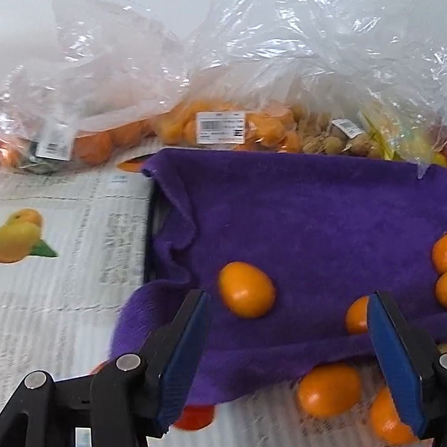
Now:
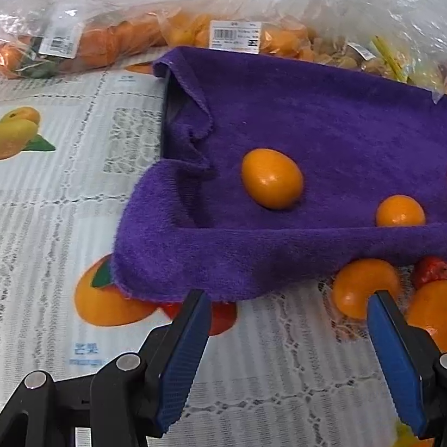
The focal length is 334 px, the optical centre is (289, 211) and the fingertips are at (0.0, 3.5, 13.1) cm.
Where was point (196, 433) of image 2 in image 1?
out of view
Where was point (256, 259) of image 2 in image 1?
[225, 375]
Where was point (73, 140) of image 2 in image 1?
[73, 247]
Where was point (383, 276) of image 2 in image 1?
[343, 381]
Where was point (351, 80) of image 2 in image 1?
[333, 167]
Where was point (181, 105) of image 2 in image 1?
[168, 211]
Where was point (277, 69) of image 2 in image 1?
[259, 164]
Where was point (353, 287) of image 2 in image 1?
[317, 390]
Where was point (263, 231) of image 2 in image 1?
[230, 352]
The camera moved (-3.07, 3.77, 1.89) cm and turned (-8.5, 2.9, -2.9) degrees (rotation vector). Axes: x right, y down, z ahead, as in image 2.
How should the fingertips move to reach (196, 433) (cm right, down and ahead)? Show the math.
In image 1: out of view, so can't triangulate
Depth ≈ 11.1 cm
Right of the camera ≈ -3.8 cm
Down from the camera ≈ 9.1 cm
Offset = (right, down, depth) − fingertips = (-3.8, 9.1, 11.1) − (0.0, 3.5, 13.1) = (-3.8, 5.6, -2.0) cm
Between the fingers? no
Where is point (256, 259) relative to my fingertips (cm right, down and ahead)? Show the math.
In image 1: (225, 375)
Lens distortion: too large to triangulate
Depth ≈ 14.2 cm
Right of the camera = (x − centre x) × depth / focal length = (256 − 289) × 14.2 / 334 = -1.4 cm
Down from the camera = (y − centre y) × depth / focal length = (259 − 211) × 14.2 / 334 = 2.0 cm
Offset = (right, down, depth) − fingertips = (-1.4, 2.0, 14.2) − (0.0, 3.5, 13.1) = (-1.4, -1.5, 1.1) cm
Between the fingers? maybe
